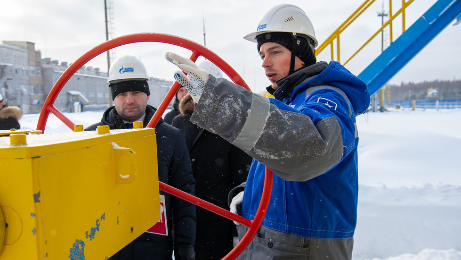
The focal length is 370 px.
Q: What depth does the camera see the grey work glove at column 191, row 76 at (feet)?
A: 3.7 feet
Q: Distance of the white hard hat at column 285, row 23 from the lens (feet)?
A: 5.4 feet
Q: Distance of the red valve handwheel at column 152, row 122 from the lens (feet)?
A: 4.8 feet
